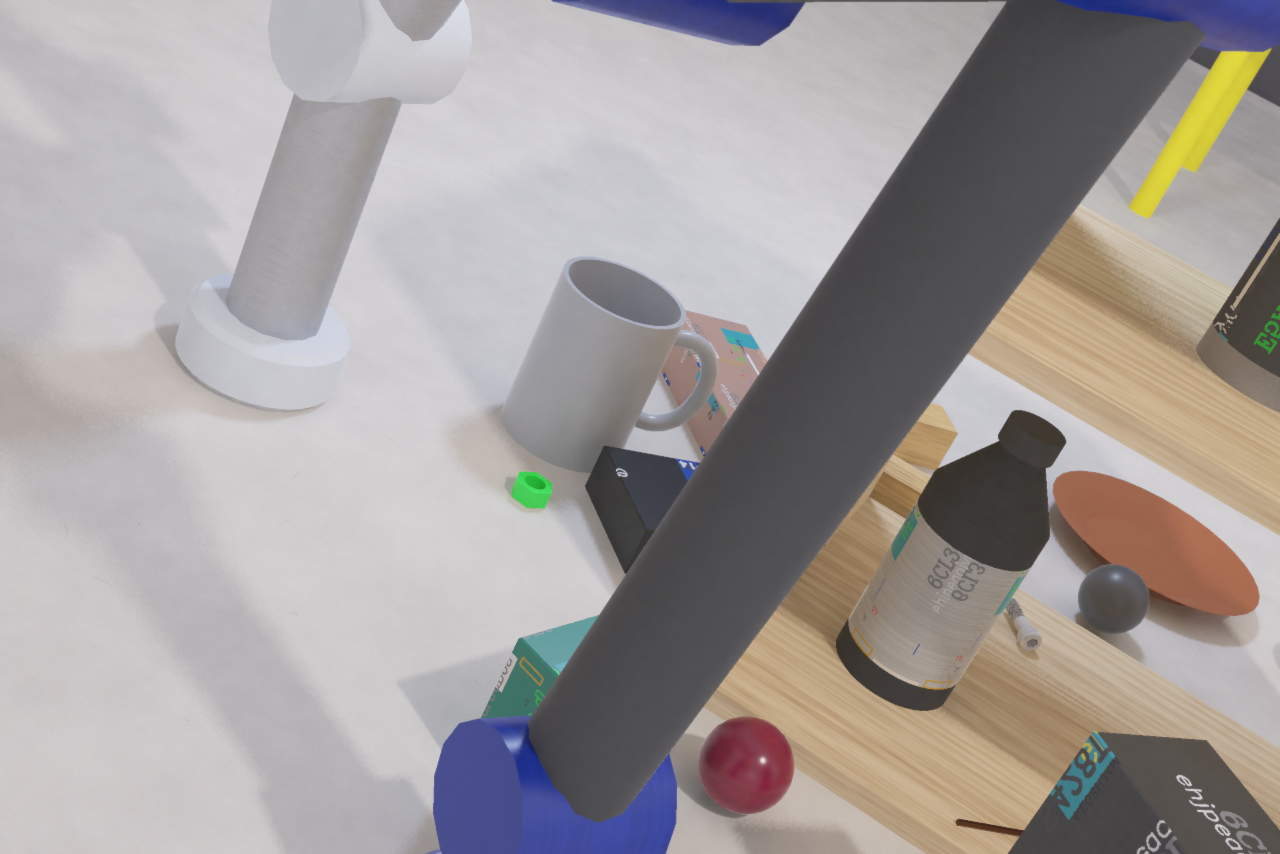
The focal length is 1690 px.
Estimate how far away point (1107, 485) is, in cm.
121.2
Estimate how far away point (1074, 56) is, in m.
0.388
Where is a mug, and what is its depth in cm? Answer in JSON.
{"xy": [600, 365], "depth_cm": 92.1}
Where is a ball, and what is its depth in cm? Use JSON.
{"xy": [1113, 599], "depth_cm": 102.6}
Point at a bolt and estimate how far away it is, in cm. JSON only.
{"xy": [1023, 627], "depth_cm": 96.8}
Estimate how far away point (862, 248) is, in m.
0.435
